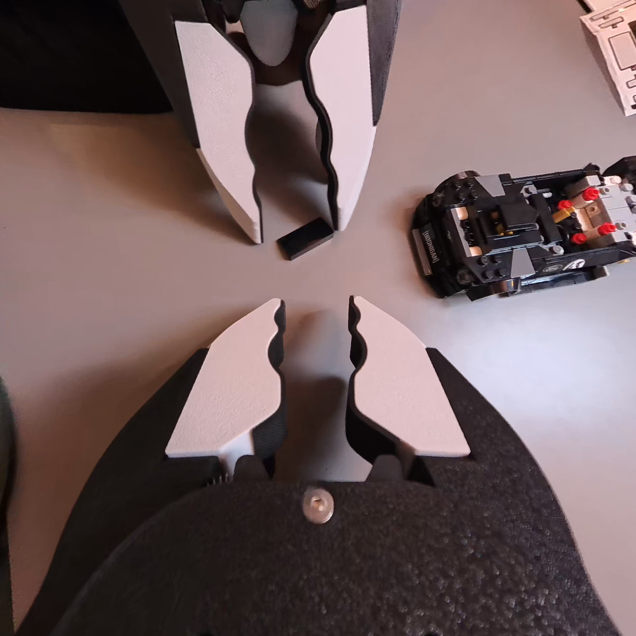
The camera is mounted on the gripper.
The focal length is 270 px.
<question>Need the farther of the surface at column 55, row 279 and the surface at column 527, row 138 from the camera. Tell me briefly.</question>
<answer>The surface at column 527, row 138 is more distant.</answer>
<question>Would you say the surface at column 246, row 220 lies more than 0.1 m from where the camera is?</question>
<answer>Yes</answer>
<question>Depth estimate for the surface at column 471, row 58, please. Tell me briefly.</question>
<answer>I'd estimate 0.22 m.</answer>
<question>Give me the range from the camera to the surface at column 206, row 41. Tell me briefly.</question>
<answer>Somewhere near 0.10 m.</answer>
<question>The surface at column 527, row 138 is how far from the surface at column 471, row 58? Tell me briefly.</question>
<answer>roughly 0.08 m</answer>
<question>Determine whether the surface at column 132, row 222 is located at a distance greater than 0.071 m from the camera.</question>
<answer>Yes</answer>
